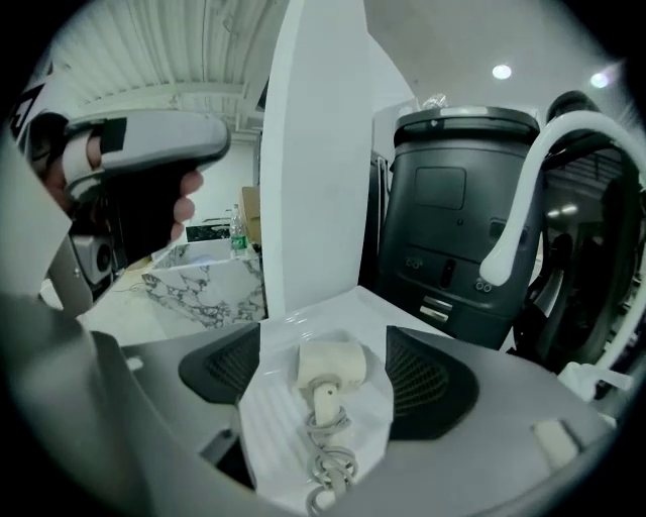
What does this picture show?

A wide-angle view from a gripper shows a pale device with a coiled cord on a white surface, with a large dark machine, a white panel and a hand in a grey and black device behind it.

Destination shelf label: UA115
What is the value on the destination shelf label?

UA115

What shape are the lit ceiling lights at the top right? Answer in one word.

Round

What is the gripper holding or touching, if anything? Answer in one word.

Nothing

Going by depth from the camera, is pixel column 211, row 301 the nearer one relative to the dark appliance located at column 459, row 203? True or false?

False

